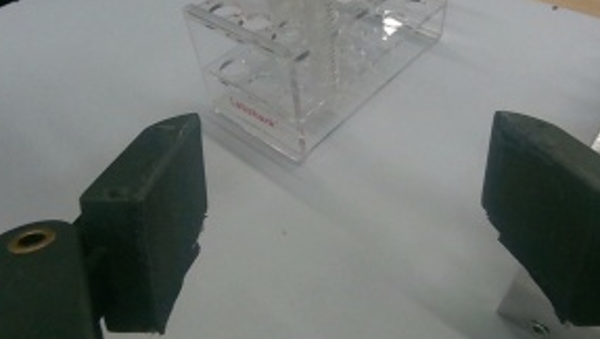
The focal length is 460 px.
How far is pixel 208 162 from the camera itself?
0.878ft

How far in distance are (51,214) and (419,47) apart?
256mm

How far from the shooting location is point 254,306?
20.7 cm

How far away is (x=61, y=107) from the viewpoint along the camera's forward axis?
311 millimetres

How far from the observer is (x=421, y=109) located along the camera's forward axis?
0.281m

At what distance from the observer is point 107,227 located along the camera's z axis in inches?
2.80

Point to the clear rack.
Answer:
(320, 63)

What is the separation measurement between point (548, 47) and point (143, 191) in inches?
12.82

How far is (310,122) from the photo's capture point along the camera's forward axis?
0.807 ft

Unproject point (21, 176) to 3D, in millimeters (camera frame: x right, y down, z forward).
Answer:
(-163, 4, 271)

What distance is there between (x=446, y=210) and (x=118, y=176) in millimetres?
188

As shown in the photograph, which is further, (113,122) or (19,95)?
(19,95)

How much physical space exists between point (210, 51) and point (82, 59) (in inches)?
5.86

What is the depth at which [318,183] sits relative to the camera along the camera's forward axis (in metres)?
0.250

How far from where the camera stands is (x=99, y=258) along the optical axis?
0.230ft

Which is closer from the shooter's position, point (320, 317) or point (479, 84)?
point (320, 317)

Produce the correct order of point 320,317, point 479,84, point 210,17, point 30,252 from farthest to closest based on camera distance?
1. point 479,84
2. point 210,17
3. point 320,317
4. point 30,252

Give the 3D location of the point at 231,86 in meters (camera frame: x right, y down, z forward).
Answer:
(-0.040, -0.048, 0.262)
